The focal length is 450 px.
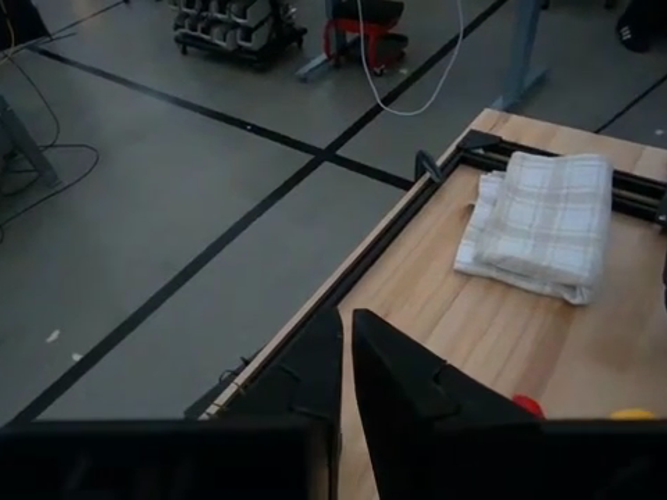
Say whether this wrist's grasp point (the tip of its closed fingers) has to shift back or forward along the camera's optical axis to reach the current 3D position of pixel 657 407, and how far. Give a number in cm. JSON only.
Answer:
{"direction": "forward", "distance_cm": 40.9}

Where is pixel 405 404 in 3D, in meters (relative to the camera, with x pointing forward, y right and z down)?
(0.069, 0.011, 0.023)

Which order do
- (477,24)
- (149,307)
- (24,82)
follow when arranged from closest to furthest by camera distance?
1. (149,307)
2. (477,24)
3. (24,82)

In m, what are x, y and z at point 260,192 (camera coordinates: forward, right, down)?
(2.288, -0.376, -0.294)

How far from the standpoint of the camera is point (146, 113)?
2.990 m

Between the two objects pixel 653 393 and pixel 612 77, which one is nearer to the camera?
pixel 653 393

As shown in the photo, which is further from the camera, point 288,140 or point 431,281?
point 288,140

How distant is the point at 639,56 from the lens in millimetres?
2731

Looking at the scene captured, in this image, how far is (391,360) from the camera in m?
0.078

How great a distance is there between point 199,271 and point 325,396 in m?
1.982

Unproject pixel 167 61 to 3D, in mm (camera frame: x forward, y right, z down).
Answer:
(3517, -1330, -1506)

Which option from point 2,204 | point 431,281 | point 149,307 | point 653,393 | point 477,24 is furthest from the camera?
point 477,24

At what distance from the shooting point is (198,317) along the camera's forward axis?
1777 mm

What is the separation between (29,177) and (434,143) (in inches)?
94.31

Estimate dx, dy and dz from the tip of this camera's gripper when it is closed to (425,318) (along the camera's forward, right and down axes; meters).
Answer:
(0.520, 0.123, 0.075)

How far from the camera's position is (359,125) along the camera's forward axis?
2.600 metres

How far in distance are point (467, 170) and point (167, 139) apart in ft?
7.717

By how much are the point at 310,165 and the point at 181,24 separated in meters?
1.917

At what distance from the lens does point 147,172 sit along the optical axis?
2.517 metres

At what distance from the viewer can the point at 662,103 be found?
7.857 feet

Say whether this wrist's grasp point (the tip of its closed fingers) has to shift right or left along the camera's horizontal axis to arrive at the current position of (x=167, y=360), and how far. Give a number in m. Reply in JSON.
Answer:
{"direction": "left", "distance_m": 0.632}

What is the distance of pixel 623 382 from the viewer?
1.777 ft

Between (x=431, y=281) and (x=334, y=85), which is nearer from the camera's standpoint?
(x=431, y=281)

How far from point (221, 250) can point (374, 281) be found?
4.799ft

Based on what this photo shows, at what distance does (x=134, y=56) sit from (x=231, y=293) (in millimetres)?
2863

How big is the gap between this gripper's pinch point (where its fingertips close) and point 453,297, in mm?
565

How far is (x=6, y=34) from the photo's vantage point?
12.865 feet
